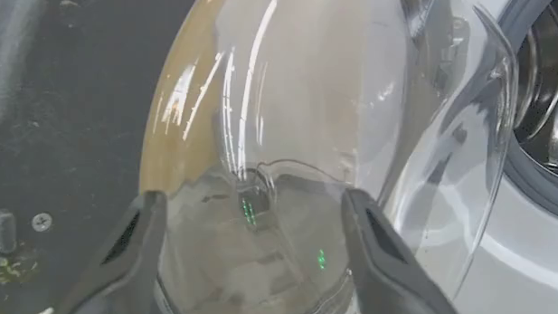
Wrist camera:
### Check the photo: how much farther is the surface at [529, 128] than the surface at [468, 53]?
approximately 583 mm

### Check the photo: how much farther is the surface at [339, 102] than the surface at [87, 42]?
approximately 42 mm

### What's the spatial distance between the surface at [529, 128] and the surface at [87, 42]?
approximately 857 mm

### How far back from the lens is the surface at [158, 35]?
approximately 198 mm

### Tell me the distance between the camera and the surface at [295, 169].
approximately 205 mm

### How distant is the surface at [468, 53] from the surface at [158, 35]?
approximately 170 mm

